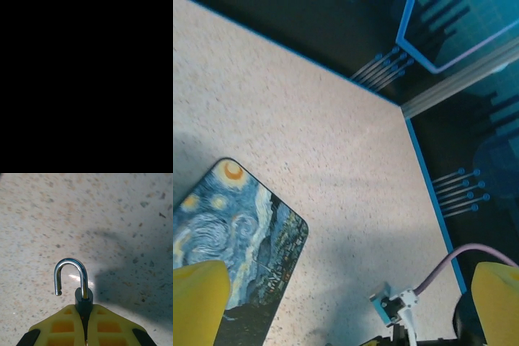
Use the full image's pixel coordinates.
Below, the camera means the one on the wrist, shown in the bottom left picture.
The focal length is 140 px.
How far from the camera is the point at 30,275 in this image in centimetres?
14.4

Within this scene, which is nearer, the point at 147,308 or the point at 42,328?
the point at 42,328

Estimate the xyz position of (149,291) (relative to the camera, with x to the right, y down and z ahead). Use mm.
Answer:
(41, 21, 92)

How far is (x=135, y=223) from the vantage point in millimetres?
87

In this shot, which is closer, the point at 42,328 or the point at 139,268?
the point at 42,328

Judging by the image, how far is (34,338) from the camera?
0.057m

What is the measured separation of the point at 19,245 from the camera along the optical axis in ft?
0.465

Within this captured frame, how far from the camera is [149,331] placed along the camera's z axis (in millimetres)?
97

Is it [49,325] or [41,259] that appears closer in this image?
[49,325]

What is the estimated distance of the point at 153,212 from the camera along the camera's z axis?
0.082 metres

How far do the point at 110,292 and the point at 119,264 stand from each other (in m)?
0.023

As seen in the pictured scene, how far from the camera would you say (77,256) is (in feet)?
0.366

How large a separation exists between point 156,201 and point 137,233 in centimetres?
2.0

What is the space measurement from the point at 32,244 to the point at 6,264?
2.03 inches

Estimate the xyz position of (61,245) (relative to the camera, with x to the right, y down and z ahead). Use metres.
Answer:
(-0.021, -0.012, 0.117)

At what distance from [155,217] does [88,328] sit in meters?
0.070

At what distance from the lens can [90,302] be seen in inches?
3.28
